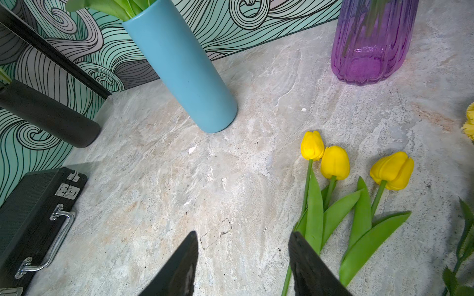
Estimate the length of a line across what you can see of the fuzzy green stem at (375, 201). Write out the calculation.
True span ≈ 4.3 cm
Endpoints: (371, 214), (384, 180)
Span in the image = √((384 − 371)² + (214 − 180)²) = 36 px
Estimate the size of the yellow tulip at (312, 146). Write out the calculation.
True span ≈ 4.1 cm
Endpoints: (312, 132), (312, 159)
Span in the image = 159 − 132 = 27 px
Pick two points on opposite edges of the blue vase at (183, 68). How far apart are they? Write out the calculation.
True span ≈ 8.3 cm
Endpoints: (163, 82), (205, 53)
Span in the image = √((205 − 163)² + (82 − 53)²) = 51 px
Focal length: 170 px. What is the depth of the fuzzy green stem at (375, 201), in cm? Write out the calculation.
Distance from the camera = focal length × true span / span in the image = 170 × 4.3 / 36 = 20.3 cm
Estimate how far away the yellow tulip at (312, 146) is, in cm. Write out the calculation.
Distance from the camera = focal length × true span / span in the image = 170 × 4.1 / 27 = 25.8 cm
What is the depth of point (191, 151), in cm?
37.9
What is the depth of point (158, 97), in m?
0.567
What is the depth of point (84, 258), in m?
0.341
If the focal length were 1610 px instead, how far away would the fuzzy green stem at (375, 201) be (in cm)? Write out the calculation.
Distance from the camera = focal length × true span / span in the image = 1610 × 4.3 / 36 = 192.3 cm
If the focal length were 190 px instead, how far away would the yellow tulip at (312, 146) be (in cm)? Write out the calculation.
Distance from the camera = focal length × true span / span in the image = 190 × 4.1 / 27 = 28.9 cm
